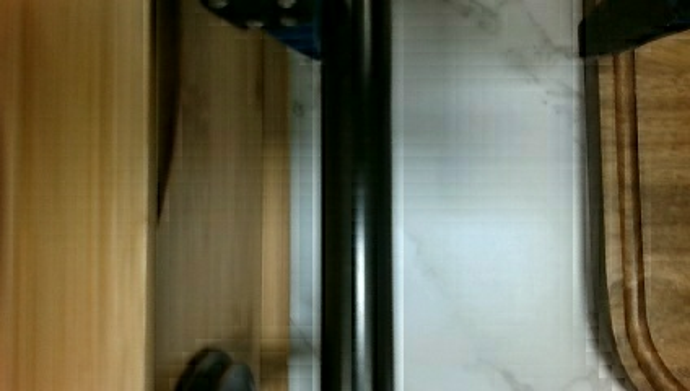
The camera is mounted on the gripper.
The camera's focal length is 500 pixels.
[request] Depth comparison between the spot at pixel x=17, y=80 and the handle at pixel x=353, y=202: which is farther?
(A) the handle at pixel x=353, y=202
(B) the spot at pixel x=17, y=80
[reply] (A) the handle at pixel x=353, y=202
[request] Distance of the spot at pixel x=511, y=85 from the lens?
(A) 10.4cm
(B) 22.5cm
[reply] (B) 22.5cm
[request] Roughly how far is the spot at pixel x=511, y=85 from the handle at pixel x=353, y=202 in the actual scene?
(A) 12.0cm
(B) 26.4cm
(C) 5.5cm
[reply] (A) 12.0cm
[request] When you look at this picture and think about how far things are from the camera, which would you say is nearer, the spot at pixel x=599, y=259 or the spot at pixel x=186, y=246?
(A) the spot at pixel x=599, y=259
(B) the spot at pixel x=186, y=246
[reply] (B) the spot at pixel x=186, y=246
